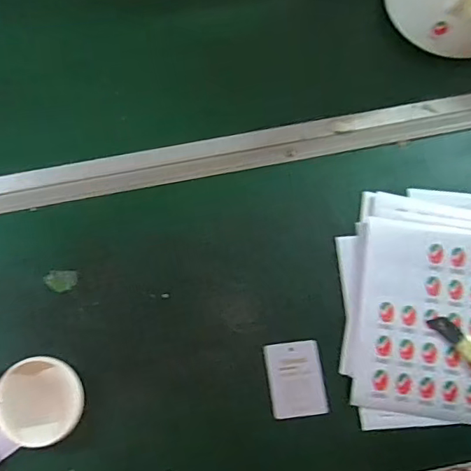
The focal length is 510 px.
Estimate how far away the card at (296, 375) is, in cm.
48.9
